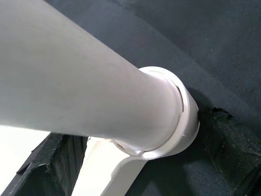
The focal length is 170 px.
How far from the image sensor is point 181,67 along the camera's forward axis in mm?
136

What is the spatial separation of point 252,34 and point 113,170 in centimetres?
13.1

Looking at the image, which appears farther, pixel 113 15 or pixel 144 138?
pixel 113 15

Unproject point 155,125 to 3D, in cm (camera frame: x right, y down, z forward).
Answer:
(1.1, 1.3, 7.4)

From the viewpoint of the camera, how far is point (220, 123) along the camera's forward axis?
0.08 metres

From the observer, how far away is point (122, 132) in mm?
68

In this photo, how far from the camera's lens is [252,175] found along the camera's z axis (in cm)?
6.1

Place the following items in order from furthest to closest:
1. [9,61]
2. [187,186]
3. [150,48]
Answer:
1. [150,48]
2. [187,186]
3. [9,61]

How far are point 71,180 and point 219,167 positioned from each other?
0.228ft

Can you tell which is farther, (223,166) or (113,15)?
(113,15)

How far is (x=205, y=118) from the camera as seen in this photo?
0.09 m

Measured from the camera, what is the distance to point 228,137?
0.227 ft

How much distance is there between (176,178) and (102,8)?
0.713 ft

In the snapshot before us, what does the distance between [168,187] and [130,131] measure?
0.235ft

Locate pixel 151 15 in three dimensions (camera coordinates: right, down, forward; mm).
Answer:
(21, -82, 169)

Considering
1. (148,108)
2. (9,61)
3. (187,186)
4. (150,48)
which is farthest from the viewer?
(150,48)

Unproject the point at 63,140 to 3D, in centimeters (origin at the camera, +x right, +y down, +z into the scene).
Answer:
(-2.8, 1.9, 6.8)

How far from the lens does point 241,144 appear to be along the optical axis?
64 millimetres

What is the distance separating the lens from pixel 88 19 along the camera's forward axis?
0.23m

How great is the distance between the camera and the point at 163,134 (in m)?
0.08

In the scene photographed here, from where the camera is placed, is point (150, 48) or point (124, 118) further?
point (150, 48)

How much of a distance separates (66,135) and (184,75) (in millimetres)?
99
